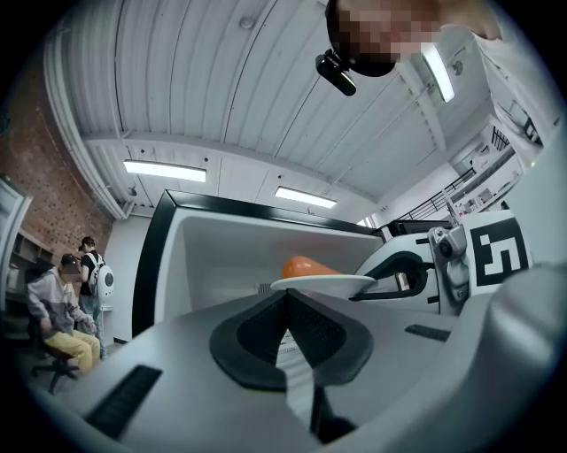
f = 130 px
Which one is deeper in the image, the surface at (333, 180) or the surface at (355, 212)? Reply in plain English. Of the surface at (355, 212) and the surface at (333, 180), the more distant from the viewpoint is the surface at (355, 212).
Along the viewing direction, how far away is the surface at (197, 174)? Reply in plain English. Along the camera's viewing axis, the surface at (197, 174) is 1.39 meters out.
depth check: the surface at (362, 120) beyond the surface at (402, 193)? no
Estimate how far the surface at (286, 113) lies from the surface at (362, 120) in the physical scene. Reply in plain English. Going straight from the surface at (362, 120) to the surface at (286, 113) covers 0.98 meters.
What's the z-distance of the surface at (360, 255) from the camera? Reply in plain English. From the viewpoint of this photo, the surface at (360, 255) is 0.28 meters away.
